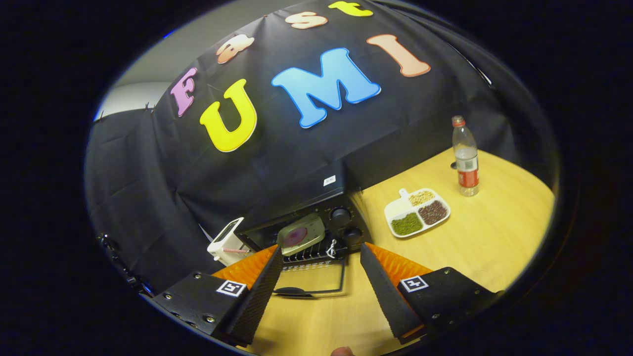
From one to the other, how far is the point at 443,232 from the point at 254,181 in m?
0.70

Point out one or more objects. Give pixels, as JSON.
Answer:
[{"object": "plastic bottle", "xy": [465, 158]}, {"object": "plate", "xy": [300, 233]}]

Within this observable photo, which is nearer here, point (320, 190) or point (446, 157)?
point (320, 190)

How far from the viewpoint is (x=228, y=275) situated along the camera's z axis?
7.9cm

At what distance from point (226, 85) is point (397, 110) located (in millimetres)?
728

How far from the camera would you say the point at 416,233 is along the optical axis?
0.965 feet

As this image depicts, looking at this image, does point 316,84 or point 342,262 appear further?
point 316,84

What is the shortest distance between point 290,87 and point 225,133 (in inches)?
14.12

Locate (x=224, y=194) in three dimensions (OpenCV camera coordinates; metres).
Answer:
(-0.494, 0.078, 0.730)

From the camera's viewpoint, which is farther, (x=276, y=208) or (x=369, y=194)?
(x=369, y=194)

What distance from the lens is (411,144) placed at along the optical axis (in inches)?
19.85

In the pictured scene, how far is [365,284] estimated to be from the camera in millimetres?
247

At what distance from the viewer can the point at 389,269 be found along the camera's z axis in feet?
0.29

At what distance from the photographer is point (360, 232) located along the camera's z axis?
306 mm

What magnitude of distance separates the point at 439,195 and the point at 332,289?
1.246 feet

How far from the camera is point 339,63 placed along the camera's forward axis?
1.364 feet

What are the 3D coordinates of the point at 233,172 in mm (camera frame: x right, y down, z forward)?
(-396, -46, 664)

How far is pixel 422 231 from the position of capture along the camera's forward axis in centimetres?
28.9
